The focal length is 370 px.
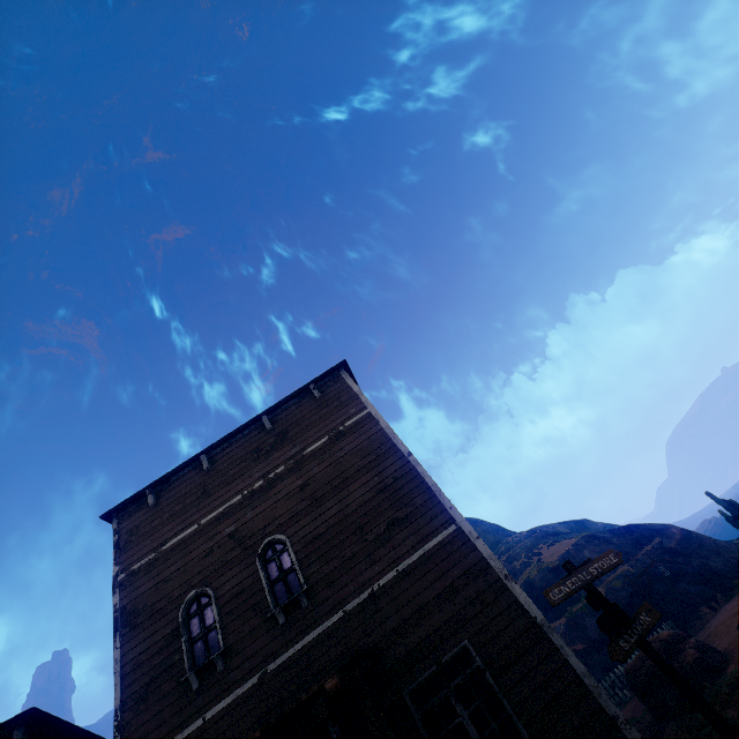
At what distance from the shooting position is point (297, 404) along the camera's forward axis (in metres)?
11.7

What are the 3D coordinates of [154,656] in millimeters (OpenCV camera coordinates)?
(-4672, 6225, 8016)

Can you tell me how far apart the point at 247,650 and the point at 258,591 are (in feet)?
3.45

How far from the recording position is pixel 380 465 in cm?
943

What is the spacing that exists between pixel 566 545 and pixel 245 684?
29131mm

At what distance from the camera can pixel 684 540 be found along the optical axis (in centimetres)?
2403

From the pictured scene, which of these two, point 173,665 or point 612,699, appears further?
point 612,699

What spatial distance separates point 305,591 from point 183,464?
5.66 metres

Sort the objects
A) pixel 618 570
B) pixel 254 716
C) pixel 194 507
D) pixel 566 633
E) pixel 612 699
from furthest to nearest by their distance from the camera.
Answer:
1. pixel 618 570
2. pixel 566 633
3. pixel 612 699
4. pixel 194 507
5. pixel 254 716

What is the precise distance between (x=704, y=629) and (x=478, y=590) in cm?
1647

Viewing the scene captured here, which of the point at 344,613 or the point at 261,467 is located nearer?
the point at 344,613

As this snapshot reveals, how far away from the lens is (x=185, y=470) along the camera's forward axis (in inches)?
443

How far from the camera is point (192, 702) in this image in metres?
7.25

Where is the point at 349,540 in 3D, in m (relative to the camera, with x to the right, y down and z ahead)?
(-0.46, 3.90, 8.41)

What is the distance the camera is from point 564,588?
6637mm

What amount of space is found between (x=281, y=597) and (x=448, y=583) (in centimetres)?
374

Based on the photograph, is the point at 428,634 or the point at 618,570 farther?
the point at 618,570

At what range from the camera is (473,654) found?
6.45 m

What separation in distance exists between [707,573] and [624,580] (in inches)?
161

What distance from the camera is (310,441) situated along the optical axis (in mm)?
10586

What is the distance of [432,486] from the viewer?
8.64 m

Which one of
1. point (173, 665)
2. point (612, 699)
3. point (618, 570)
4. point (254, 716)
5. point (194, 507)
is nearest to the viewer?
point (254, 716)

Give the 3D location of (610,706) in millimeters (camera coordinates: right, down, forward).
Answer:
(3645, 5096, 5594)
